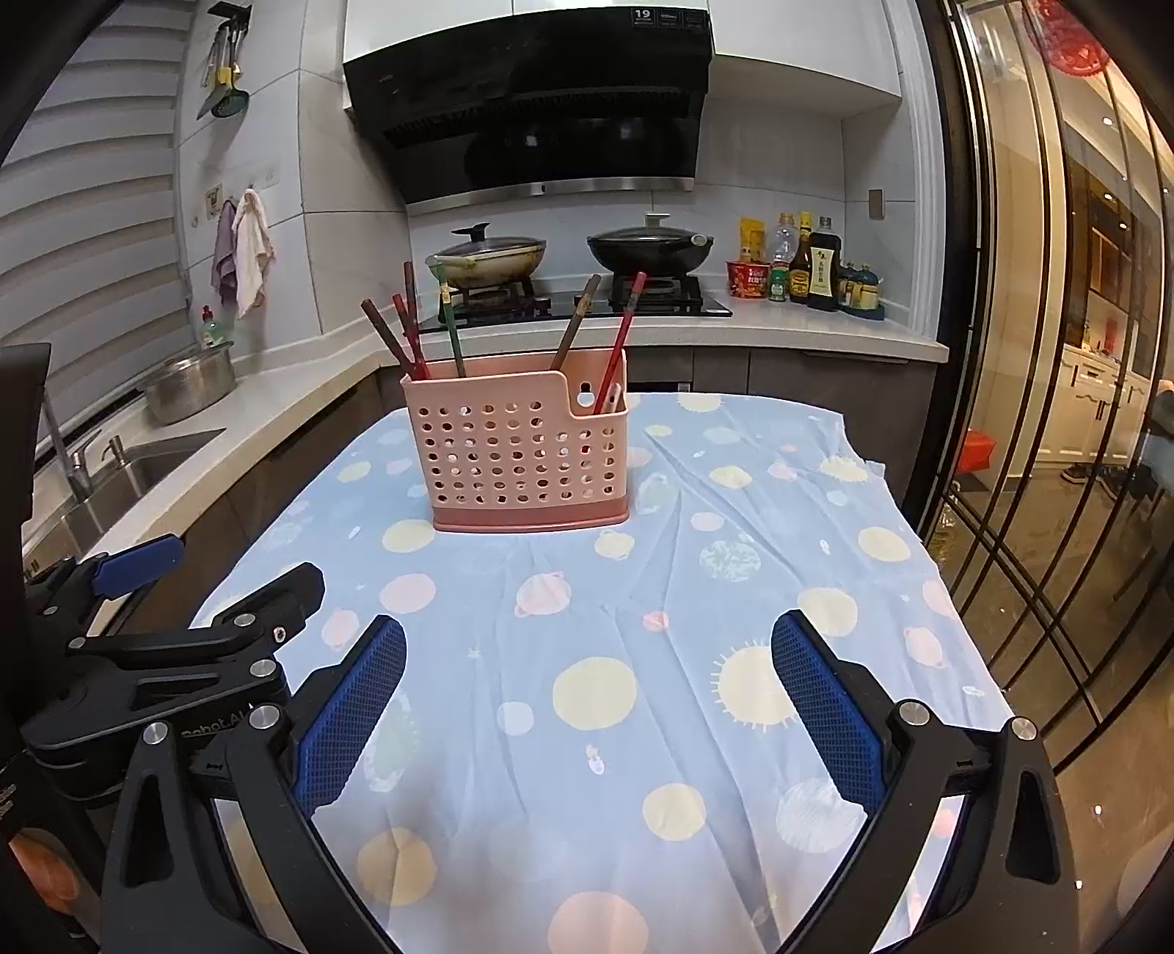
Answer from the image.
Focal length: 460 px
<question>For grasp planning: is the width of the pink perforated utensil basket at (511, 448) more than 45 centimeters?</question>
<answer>No.</answer>
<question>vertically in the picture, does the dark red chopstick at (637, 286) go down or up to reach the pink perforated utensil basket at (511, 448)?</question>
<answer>down</answer>
